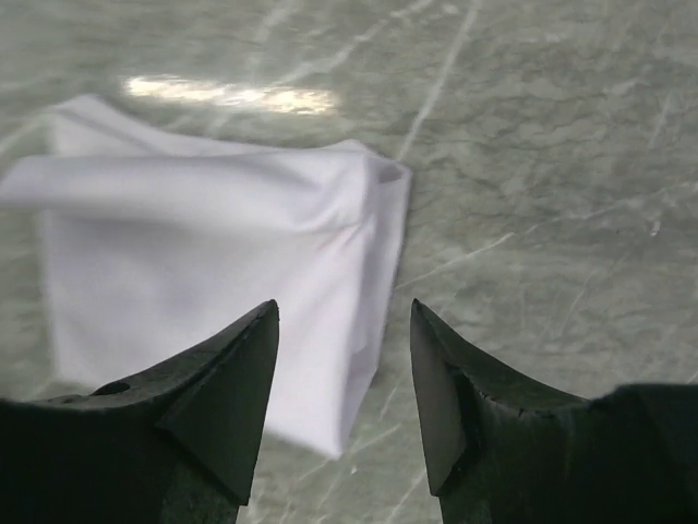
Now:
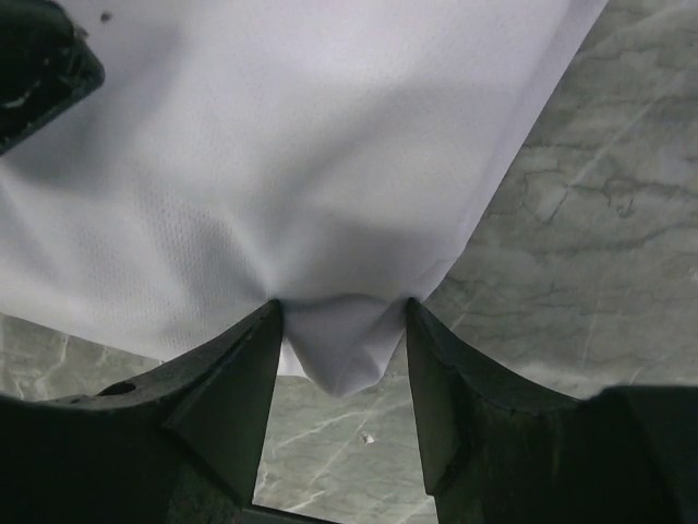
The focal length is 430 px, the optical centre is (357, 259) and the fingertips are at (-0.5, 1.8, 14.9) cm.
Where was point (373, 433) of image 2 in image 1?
[356, 464]
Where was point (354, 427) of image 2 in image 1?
[345, 460]
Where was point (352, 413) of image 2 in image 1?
[344, 450]
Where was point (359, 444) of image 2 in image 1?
[347, 474]
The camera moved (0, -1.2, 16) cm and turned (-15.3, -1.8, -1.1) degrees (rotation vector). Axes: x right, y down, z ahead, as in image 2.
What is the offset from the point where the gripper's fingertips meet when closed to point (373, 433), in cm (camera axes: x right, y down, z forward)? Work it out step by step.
Match in image 1: (356, 464)
Lens distortion: small
Without the rotation = (356, 464) rotated by (15.3, 1.8, 1.1) degrees = (367, 336)
Disparity in y = 336 - 433 = -97 px
Pixels from centre = 336 - 259 = 77 px
Depth = (focal length * move down - pixels from centre * move ahead) / disparity = (430 * (-1.2) - 77 * 16) / (-97) = (-516 - 1232) / (-97) = -1748 / (-97) = 18.0 cm
Right of the camera = (x - centre x) * depth / focal length = (373 - 357) * 18.0 / 430 = 0.7 cm
Down from the camera = (y - centre y) * depth / focal length = (433 - 259) * 18.0 / 430 = 7.3 cm
From the fingertips = (right, down, depth) - fingertips = (0.7, 7.3, 18.0) - (-0.5, 1.8, 14.9) = (1.2, 5.5, 3.1) cm
If I closed now, would that point be between the fingertips? no
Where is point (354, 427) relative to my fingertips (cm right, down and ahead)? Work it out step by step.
Match in image 1: (345, 460)
Lens distortion: small
Without the rotation = (345, 460) rotated by (15.3, 1.8, 1.1) degrees = (357, 333)
Disparity in y = 333 - 427 = -94 px
Pixels from centre = 333 - 259 = 74 px
Depth = (focal length * move down - pixels from centre * move ahead) / disparity = (430 * (-1.2) - 74 * 16) / (-94) = (-516 - 1184) / (-94) = -1700 / (-94) = 18.1 cm
Right of the camera = (x - centre x) * depth / focal length = (354 - 357) * 18.1 / 430 = -0.1 cm
Down from the camera = (y - centre y) * depth / focal length = (427 - 259) * 18.1 / 430 = 7.1 cm
From the fingertips = (right, down, depth) - fingertips = (-0.1, 7.1, 18.1) - (-0.5, 1.8, 14.9) = (0.4, 5.3, 3.2) cm
If I closed now, would that point be between the fingertips? no
